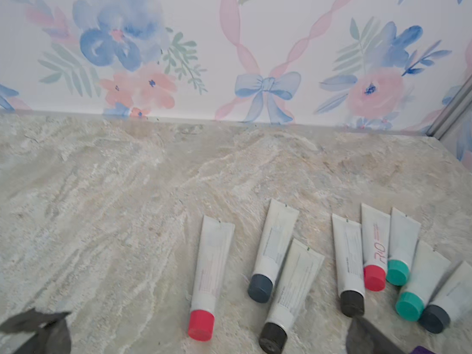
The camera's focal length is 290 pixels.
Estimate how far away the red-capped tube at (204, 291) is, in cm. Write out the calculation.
Actual span: about 14.1 cm
Opposite edges: (194, 339), (219, 221)
Apparent span = sqrt((219 - 194)^2 + (339 - 221)^2) = 121 px
Depth = focal length * actual span / apparent span = 290 * 14.1 / 121 = 33.8 cm
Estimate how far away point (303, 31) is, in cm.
51.4
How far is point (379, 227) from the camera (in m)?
0.452
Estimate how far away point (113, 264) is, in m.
0.340
